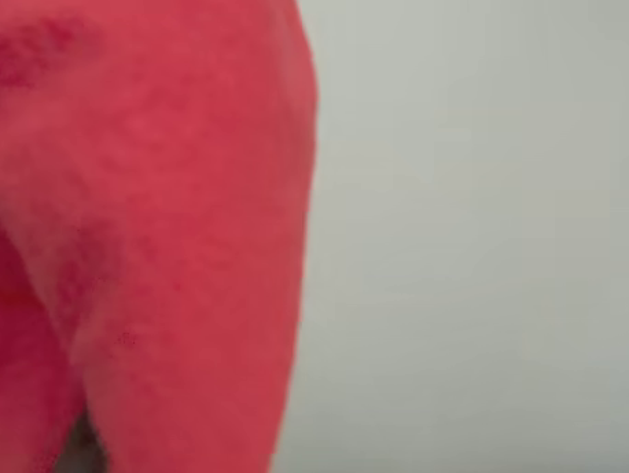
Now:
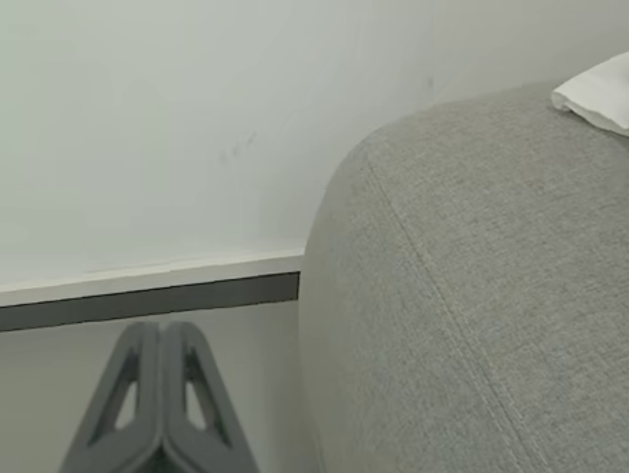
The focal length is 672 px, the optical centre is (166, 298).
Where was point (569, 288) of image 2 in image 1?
out of view
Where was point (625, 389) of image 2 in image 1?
out of view
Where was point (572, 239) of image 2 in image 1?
out of view
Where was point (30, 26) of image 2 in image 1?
out of view
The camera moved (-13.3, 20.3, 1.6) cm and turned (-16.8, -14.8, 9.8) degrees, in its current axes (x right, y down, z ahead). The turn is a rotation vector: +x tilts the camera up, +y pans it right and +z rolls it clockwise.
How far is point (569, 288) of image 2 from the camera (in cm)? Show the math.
Same point in image 1: out of view, so can't triangulate
Estimated depth ≈ 27.4 cm
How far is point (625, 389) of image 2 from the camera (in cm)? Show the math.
Same point in image 1: out of view, so can't triangulate
Estimated depth ≈ 23.2 cm
